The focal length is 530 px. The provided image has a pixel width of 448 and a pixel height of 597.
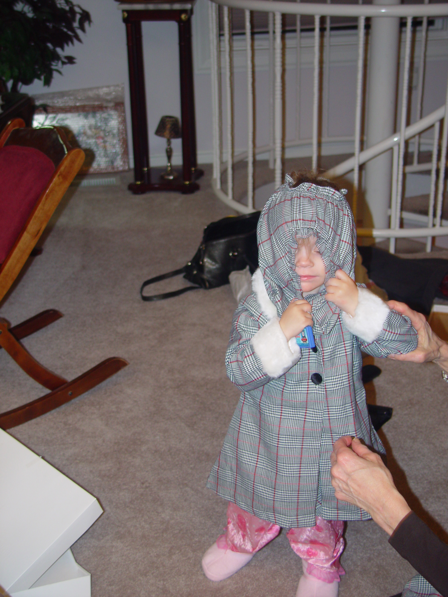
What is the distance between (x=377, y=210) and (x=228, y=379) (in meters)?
1.40

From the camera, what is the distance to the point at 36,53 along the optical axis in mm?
3209

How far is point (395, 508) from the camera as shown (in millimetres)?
875

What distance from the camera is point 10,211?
1801 mm

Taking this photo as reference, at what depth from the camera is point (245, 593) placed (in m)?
1.20

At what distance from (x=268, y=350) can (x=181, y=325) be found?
1239mm

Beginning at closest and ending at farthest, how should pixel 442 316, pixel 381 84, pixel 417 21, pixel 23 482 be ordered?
pixel 23 482
pixel 442 316
pixel 381 84
pixel 417 21

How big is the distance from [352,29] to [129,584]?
3683mm

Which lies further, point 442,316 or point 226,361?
point 442,316

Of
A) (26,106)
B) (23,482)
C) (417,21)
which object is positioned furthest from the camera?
(417,21)

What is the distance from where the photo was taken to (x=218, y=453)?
61.2 inches

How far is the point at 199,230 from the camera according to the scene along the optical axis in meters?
3.01

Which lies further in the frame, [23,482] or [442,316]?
[442,316]

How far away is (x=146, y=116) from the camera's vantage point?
3582mm

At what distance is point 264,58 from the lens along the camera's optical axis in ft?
12.2

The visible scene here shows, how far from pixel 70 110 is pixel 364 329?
3261 mm

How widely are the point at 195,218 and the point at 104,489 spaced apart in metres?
1.97

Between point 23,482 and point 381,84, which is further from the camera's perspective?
point 381,84

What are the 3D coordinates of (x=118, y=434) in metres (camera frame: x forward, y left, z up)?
(1.63, 0.32, -0.42)

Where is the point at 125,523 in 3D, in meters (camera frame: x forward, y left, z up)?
(1.36, 0.25, -0.57)

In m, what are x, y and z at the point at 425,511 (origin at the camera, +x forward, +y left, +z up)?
(1.36, -0.51, -0.54)

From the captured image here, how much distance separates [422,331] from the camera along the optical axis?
1111 mm

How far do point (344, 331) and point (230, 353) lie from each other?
0.23 metres
